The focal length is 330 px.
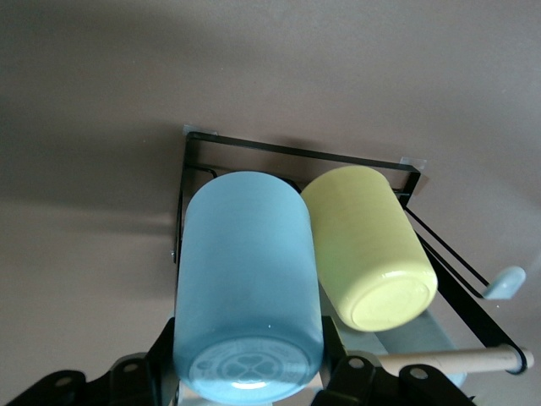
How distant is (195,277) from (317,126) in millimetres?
200

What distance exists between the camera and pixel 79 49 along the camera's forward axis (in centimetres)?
22.1

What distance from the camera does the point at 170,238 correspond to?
0.318 m

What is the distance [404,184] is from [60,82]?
1.045 ft

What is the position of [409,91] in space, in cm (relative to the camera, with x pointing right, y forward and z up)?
(12.3, 29.3, 10.3)

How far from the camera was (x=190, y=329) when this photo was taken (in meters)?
0.117

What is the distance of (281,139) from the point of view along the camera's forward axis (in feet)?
0.950

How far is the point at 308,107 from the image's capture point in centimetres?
28.0

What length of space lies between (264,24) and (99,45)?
11.6cm

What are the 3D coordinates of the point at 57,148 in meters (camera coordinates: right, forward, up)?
(-0.167, 0.251, 0.045)

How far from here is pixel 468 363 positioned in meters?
0.206

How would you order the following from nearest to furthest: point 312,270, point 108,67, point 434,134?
1. point 312,270
2. point 108,67
3. point 434,134

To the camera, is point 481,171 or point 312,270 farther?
point 481,171

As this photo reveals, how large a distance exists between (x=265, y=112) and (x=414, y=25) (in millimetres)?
139

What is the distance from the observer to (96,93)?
0.776 feet

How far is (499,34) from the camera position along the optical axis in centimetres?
28.4

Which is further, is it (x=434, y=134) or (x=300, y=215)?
(x=434, y=134)
